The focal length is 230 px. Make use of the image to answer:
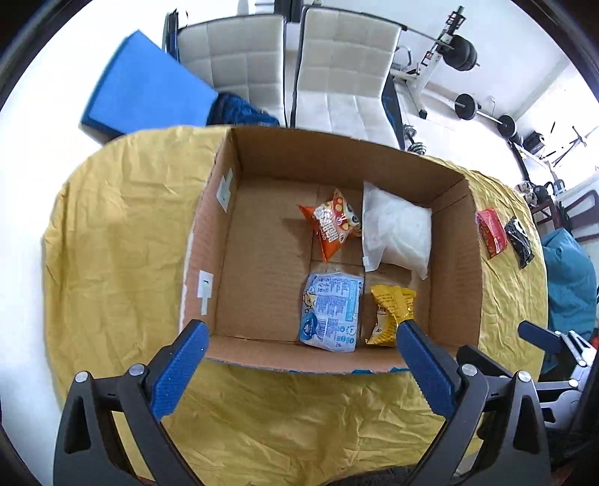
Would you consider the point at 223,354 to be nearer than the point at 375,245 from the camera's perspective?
Yes

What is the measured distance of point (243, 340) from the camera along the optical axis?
0.268 meters

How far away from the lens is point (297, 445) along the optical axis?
245mm

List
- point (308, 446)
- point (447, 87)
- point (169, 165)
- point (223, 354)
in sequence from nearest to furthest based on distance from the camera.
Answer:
point (223, 354) → point (308, 446) → point (169, 165) → point (447, 87)

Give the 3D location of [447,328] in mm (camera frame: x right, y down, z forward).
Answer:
(204, 108, 262)

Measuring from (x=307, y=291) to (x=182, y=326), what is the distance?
5.96 inches

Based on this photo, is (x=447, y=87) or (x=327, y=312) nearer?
(x=327, y=312)

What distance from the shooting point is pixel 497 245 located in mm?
340

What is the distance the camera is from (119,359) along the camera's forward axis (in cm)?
23.4

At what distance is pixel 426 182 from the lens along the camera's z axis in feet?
0.948

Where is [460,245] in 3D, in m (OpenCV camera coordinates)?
(0.221, -0.009, 0.264)

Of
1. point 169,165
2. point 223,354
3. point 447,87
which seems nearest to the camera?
point 223,354

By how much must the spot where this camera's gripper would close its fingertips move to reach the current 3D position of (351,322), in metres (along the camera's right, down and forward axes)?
(0.059, 0.050, 0.130)

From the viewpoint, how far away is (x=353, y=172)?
296 mm

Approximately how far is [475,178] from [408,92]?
172.4 centimetres

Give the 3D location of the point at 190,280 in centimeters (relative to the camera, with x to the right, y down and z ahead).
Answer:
(-10.5, 2.7, 19.5)

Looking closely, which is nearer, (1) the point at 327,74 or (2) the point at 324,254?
(2) the point at 324,254

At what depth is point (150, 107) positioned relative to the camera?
0.394 metres

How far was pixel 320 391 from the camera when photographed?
271 mm

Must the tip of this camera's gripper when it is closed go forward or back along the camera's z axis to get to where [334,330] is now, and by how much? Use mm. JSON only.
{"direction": "forward", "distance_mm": 124}

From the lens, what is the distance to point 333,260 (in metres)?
0.310

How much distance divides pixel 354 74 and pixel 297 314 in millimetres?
961

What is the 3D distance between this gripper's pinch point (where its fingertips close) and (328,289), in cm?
14.0

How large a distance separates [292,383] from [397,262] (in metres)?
0.214

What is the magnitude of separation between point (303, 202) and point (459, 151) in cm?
174.6

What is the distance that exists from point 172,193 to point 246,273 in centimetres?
18.4

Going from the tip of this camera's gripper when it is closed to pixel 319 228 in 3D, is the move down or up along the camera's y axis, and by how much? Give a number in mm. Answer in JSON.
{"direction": "up", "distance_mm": 63}
